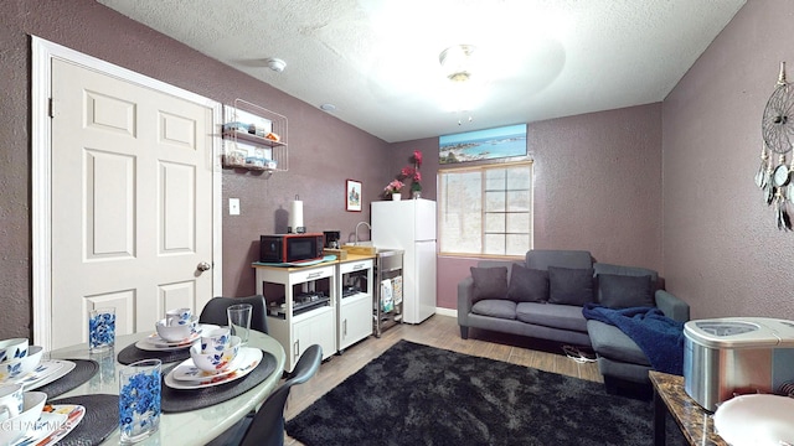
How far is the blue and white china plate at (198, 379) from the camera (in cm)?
94.3
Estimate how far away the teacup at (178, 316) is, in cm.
118.7
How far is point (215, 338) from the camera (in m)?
0.941
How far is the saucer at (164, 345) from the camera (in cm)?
117.9
